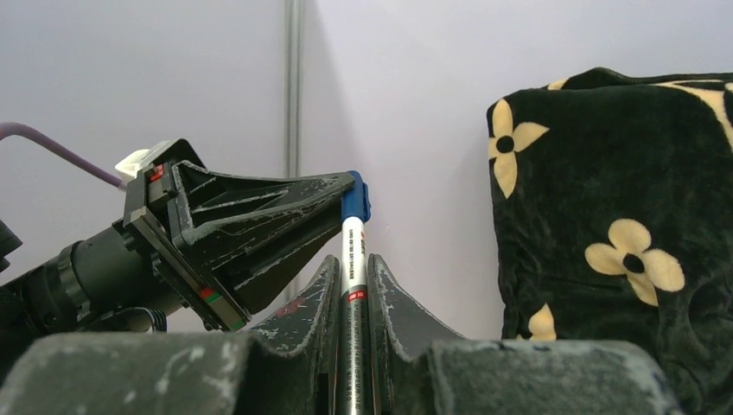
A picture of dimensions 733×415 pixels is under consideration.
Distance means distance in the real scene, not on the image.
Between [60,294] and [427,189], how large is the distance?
687mm

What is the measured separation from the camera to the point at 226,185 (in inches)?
8.29

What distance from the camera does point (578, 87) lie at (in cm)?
57.1

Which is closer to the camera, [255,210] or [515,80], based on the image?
[255,210]

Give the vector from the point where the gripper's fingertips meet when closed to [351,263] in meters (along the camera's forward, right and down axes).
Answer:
(-0.020, -0.001, -0.002)

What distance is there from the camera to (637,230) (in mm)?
430

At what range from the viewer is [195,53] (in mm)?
676

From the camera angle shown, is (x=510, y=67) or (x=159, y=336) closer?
(x=159, y=336)

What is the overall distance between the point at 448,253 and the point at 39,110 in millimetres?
718

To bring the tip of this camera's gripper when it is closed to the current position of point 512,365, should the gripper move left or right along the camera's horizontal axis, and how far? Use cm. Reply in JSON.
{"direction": "right", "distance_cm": 1.7}

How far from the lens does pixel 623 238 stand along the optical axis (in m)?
0.439

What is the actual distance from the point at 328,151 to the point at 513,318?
55.6cm

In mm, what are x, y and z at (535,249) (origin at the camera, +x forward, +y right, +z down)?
(538, 244, 57)

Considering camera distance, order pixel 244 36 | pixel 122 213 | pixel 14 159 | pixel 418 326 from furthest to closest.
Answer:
1. pixel 244 36
2. pixel 122 213
3. pixel 14 159
4. pixel 418 326

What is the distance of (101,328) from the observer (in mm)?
180

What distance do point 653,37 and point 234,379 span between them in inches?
30.67

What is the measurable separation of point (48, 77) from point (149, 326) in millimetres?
500

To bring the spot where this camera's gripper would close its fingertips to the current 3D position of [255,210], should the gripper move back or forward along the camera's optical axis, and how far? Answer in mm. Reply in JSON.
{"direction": "forward", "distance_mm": 40}

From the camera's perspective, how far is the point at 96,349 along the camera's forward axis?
0.110ft

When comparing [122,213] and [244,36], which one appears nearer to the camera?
[122,213]

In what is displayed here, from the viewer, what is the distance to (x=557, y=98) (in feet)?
1.780

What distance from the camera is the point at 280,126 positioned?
89.4 cm

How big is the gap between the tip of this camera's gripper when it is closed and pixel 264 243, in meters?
0.053

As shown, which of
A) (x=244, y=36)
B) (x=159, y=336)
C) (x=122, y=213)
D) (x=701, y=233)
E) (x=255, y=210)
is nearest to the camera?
(x=159, y=336)

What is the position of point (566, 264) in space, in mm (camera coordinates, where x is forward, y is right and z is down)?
(491, 264, 71)

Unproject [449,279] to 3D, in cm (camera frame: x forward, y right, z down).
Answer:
(80.7, 18.0, 15.0)

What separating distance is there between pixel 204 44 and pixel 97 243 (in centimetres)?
62.3
